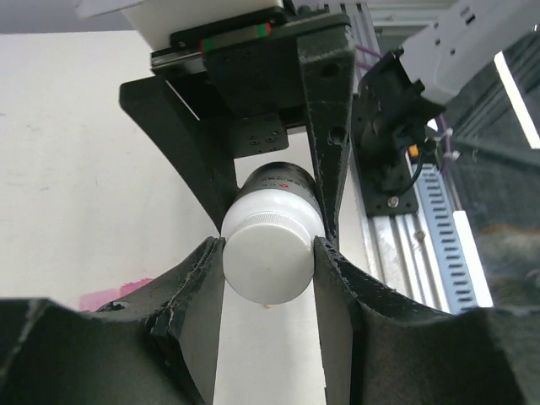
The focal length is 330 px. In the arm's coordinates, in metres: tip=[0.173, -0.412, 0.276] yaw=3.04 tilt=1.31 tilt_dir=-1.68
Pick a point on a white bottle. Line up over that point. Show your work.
White bottle: at (272, 223)
Spot straight below the gripper: (270, 245)
Gap right in the image: about 0.002 m
Gap up in the image: about 0.004 m
Image right, in the arm's axes = (cos(yaw), sin(yaw)) = (cos(3.04), sin(3.04)) = (-0.995, 0.101)
Image up, in the arm's axes = (-sin(yaw), cos(yaw)) = (-0.101, -0.995)
Move = gap right * image right + gap up * image up = 0.002 * (-0.995, 0.101) + 0.004 * (-0.101, -0.995) = (-0.002, -0.004) m
Target = tip + move = (0.173, -0.412) + (-0.002, -0.004) = (0.171, -0.416) m
Length of the move = sqrt((-0.002)^2 + (-0.004)^2) = 0.004 m
Lined up before moving (within 0.02 m)? 0.004 < 0.02, so yes
